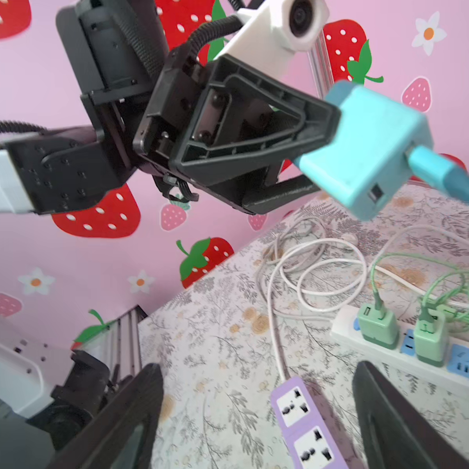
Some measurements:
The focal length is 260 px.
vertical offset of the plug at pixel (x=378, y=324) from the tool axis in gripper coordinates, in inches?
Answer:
down: 5.9
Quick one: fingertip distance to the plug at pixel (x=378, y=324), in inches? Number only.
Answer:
10.7
